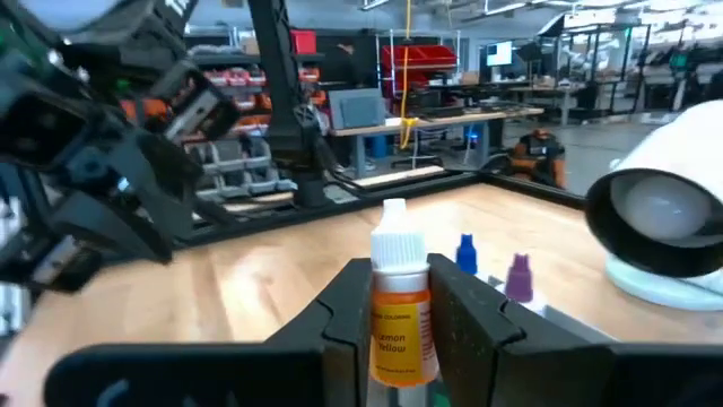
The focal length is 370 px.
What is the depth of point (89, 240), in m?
0.224
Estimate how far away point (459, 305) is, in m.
0.075
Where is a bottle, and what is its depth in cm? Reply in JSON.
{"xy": [404, 366], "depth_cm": 9.4}
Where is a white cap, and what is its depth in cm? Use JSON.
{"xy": [400, 265], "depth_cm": 9.7}
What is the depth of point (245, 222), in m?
0.556
